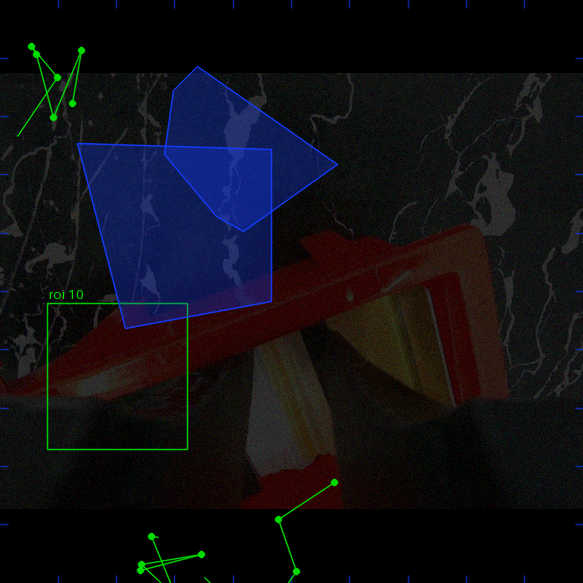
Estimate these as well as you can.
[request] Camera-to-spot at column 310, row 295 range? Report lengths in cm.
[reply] ~9.1 centimeters.
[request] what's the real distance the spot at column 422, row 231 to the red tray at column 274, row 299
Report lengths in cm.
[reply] ~11.0 centimeters.
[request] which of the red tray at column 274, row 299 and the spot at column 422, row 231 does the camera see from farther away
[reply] The spot at column 422, row 231.
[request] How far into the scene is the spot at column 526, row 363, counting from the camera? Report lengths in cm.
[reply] ~20.4 centimeters.
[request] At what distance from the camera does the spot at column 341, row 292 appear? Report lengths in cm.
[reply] ~9.2 centimeters.
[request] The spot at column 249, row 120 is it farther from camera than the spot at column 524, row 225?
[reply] No.
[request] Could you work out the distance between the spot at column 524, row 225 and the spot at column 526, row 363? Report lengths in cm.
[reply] ~8.0 centimeters.
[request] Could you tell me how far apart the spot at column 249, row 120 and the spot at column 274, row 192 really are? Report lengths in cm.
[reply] ~3.1 centimeters.
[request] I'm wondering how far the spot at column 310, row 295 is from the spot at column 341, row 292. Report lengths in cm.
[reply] ~0.8 centimeters.
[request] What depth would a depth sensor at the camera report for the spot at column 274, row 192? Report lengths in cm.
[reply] ~16.0 centimeters.
